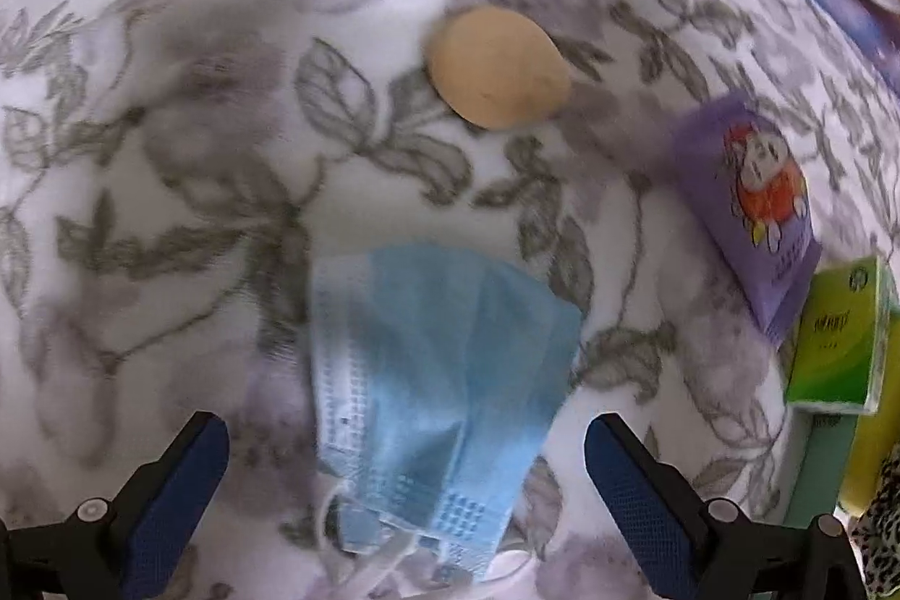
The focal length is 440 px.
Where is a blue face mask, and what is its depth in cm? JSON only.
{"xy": [441, 396], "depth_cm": 10.8}
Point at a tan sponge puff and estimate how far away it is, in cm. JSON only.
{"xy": [499, 67], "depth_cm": 13.7}
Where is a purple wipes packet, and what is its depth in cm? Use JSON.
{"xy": [752, 201], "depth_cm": 12.3}
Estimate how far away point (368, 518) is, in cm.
11.4
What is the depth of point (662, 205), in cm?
14.6
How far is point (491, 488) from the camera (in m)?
0.105
